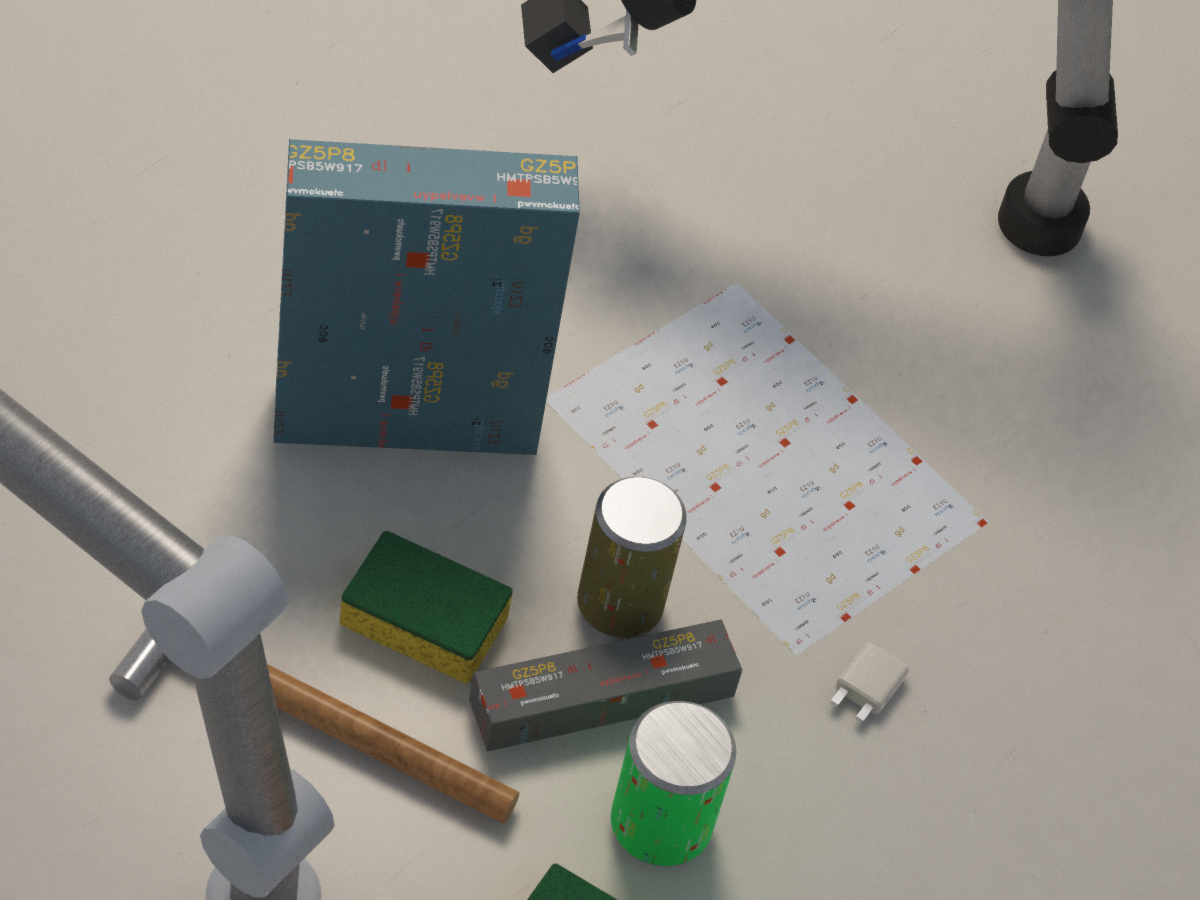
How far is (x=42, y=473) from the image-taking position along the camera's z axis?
1730 mm

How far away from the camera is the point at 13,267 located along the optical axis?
2.256 metres

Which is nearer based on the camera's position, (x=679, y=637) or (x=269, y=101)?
(x=679, y=637)

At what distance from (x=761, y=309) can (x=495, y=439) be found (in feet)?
0.901

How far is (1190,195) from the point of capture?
2466mm

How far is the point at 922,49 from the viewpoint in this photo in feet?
8.310

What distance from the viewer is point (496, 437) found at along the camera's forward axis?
218.8 centimetres

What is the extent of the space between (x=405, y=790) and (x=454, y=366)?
321 millimetres

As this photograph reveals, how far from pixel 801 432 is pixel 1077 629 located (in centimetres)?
26.8

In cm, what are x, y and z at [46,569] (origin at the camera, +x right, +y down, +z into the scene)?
(-40.7, 8.8, 209.0)

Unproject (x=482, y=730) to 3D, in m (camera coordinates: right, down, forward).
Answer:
(-0.085, 0.202, 2.044)

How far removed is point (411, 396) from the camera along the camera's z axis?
2.143m

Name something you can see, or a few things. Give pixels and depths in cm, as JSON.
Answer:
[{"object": "sponge", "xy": [425, 606], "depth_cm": 206.6}]

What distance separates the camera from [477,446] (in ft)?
7.207

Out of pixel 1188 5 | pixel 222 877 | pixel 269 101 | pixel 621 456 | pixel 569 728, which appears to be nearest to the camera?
pixel 222 877

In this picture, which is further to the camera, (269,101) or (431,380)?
(269,101)

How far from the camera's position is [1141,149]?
98.11 inches

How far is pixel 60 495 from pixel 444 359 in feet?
1.480
